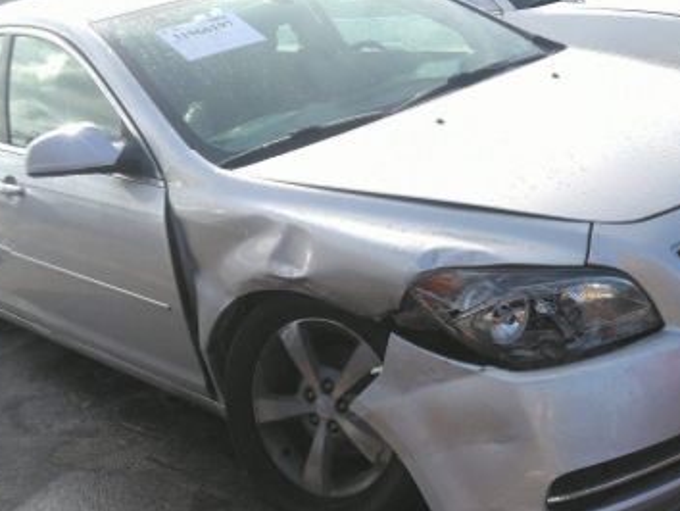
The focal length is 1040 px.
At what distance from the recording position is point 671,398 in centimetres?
227

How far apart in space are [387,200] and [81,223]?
1.37 m

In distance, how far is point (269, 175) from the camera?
2.95 metres

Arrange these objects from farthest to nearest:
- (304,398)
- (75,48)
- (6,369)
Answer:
1. (6,369)
2. (75,48)
3. (304,398)

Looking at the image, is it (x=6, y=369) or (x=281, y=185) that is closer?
(x=281, y=185)

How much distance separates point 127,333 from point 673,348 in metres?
2.01

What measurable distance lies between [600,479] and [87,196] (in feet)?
6.55

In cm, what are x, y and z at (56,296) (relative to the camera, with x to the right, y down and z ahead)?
(-107, 16, 401)

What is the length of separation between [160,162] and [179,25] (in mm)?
657

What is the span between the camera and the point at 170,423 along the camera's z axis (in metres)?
4.07

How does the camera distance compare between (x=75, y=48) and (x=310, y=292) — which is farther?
(x=75, y=48)

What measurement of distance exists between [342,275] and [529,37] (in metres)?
1.77

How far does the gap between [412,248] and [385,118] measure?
33.1 inches

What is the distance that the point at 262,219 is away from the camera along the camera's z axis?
2854 millimetres

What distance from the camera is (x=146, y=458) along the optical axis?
12.6 feet

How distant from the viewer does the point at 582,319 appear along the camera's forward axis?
232 centimetres

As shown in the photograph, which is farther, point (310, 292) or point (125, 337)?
point (125, 337)

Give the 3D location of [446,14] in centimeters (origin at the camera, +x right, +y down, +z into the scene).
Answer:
(41, -93, 405)

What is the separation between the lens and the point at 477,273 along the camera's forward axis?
2380 millimetres

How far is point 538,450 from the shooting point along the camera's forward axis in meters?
2.27

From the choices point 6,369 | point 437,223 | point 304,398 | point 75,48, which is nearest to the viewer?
point 437,223

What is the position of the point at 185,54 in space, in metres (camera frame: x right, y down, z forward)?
(-0.50, -0.66, 3.48)

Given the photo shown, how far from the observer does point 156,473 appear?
12.2 feet
